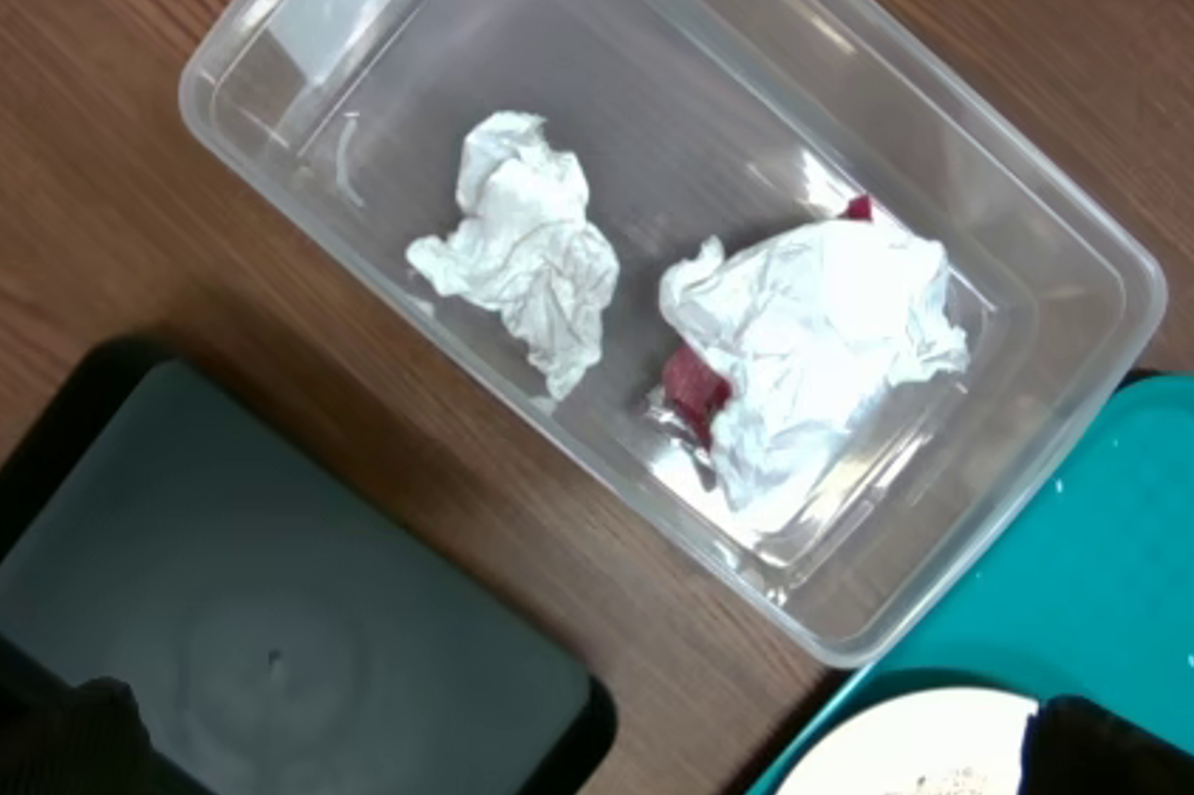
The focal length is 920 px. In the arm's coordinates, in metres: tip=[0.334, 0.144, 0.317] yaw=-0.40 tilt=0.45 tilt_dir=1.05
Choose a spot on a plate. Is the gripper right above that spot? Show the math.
Plate: at (935, 731)
Spot straight below the gripper: (546, 473)
Error right in the picture ≈ 0.178 m
Error up in the picture ≈ -0.116 m
Picture right, in the arm's axes = (cos(yaw), sin(yaw)) = (cos(-0.40), sin(-0.40)) = (0.921, -0.389)
Picture up, in the arm's axes = (-sin(yaw), cos(yaw)) = (0.389, 0.921)
Move = error right * picture right + error up * picture up = 0.178 * (0.921, -0.389) + (-0.116) * (0.389, 0.921) = (0.119, -0.176) m
New position = tip + move = (0.334, 0.144) + (0.119, -0.176) = (0.453, -0.032) m
Length of the move = sqrt(0.119^2 + (-0.176)^2) = 0.212 m
Lined up (within 0.02 m)? 0.212 >= 0.02, so no
